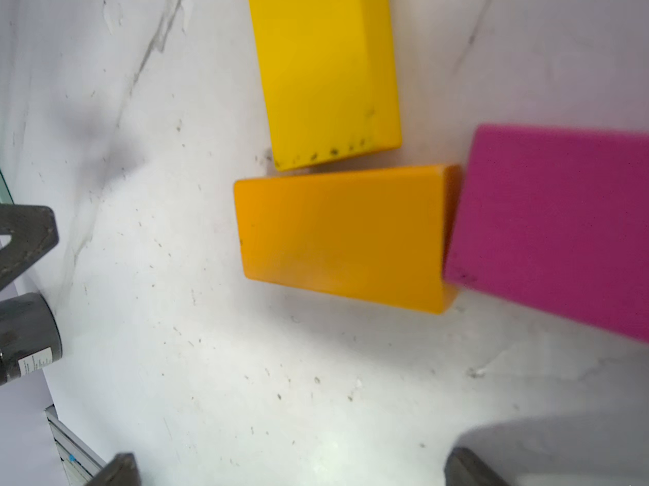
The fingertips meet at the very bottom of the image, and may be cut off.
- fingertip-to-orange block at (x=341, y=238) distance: 0.060 m
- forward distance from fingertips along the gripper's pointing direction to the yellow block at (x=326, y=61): 0.025 m
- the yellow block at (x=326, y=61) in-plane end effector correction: Right: 0.007 m / up: 0.092 m
